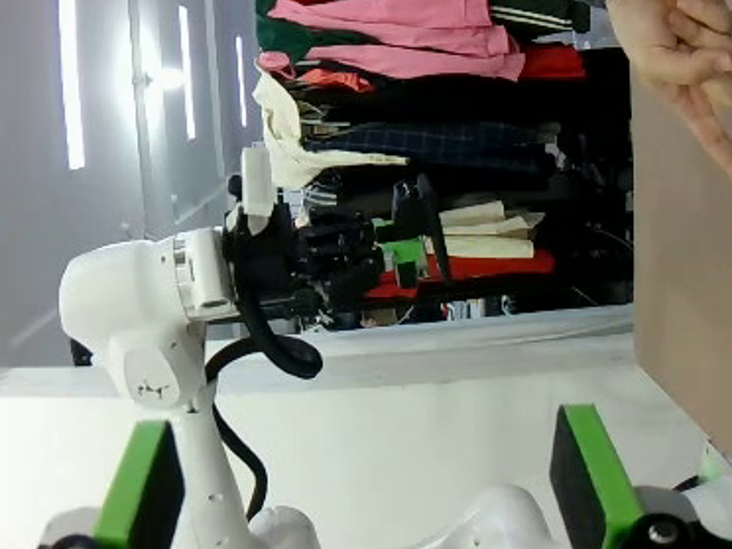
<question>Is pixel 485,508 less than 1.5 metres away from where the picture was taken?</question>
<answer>Yes.</answer>
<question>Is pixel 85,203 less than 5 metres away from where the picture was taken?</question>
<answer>Yes.</answer>
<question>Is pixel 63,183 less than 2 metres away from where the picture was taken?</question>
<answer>No.</answer>
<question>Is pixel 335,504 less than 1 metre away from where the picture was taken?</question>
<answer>No.</answer>
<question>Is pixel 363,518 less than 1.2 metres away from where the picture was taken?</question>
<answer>No.</answer>
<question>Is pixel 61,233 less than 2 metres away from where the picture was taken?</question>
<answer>No.</answer>
